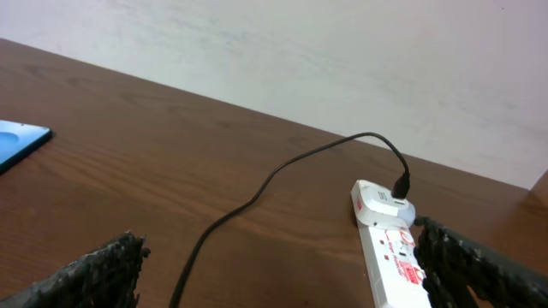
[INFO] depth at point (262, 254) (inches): 12
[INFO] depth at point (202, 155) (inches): 17
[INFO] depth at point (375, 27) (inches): 20
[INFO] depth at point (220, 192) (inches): 14
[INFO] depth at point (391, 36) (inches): 20
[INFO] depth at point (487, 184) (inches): 23
